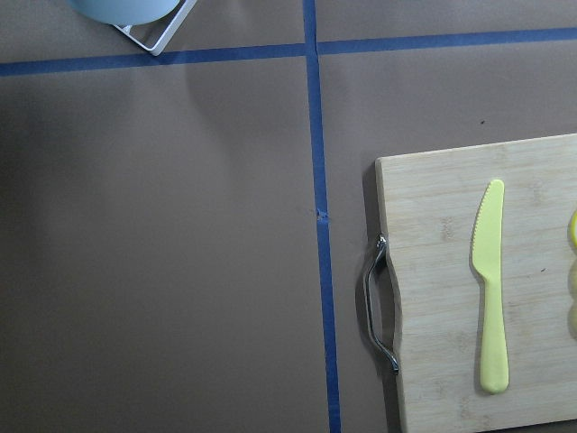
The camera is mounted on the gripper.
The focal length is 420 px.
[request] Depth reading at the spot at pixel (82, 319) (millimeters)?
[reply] Approx. 346 mm.
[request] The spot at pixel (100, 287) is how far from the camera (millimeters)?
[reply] Approx. 345 mm.
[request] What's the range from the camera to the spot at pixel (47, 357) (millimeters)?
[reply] Approx. 347 mm.
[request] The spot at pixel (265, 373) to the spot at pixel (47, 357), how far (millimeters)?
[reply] Approx. 182 mm.
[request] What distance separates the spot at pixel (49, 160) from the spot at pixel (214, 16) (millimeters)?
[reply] Approx. 175 mm.
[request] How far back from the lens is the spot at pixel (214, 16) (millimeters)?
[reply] Approx. 334 mm.
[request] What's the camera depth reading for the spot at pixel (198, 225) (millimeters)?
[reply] Approx. 345 mm.
